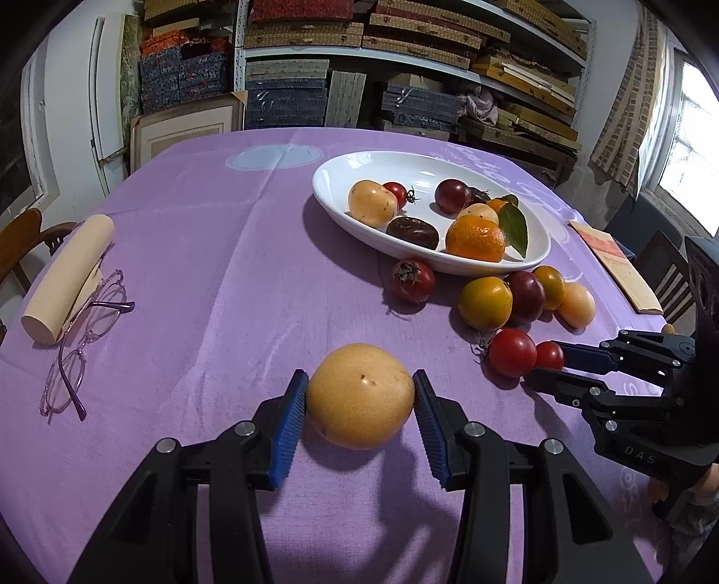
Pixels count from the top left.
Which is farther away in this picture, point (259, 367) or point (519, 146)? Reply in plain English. My answer is point (519, 146).
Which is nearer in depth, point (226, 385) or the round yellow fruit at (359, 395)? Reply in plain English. The round yellow fruit at (359, 395) sits closer.
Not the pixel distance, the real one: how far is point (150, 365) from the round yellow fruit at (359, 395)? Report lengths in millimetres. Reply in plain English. The distance is about 137mm.
